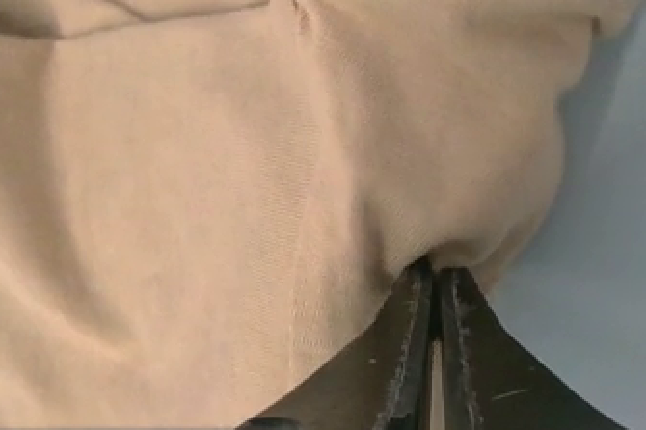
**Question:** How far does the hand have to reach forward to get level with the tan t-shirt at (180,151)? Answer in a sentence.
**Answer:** Moving straight along its axis, the tool tip reaches the level of the tan t-shirt at (180,151) after 0.074 metres.

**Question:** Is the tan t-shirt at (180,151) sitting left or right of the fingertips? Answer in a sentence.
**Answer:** In this image, the tan t-shirt at (180,151) sits on the gripper's left.

